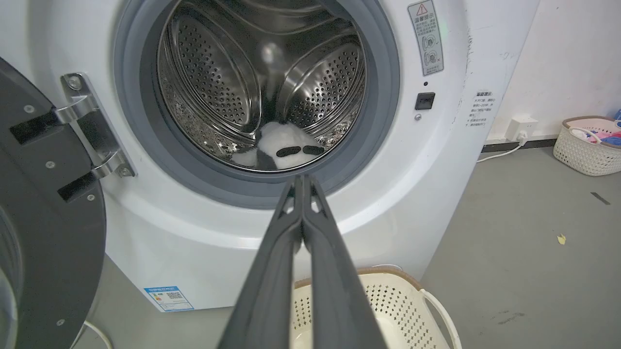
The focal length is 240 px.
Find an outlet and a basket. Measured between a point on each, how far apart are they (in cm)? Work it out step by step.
Outlet: at (522, 124), depth ≈ 90.5 cm
Basket: at (398, 296), depth ≈ 47.6 cm
Gap across the image ≈ 81.8 cm
Depth gap = 90.5 − 47.6 = 42.9 cm
Distance = √(gap across the image² + depth gap²) = √(81.8² + 42.9²) = 92.4 cm
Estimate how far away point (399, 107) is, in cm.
30.4
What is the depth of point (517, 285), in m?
0.559
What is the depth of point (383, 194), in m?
0.382
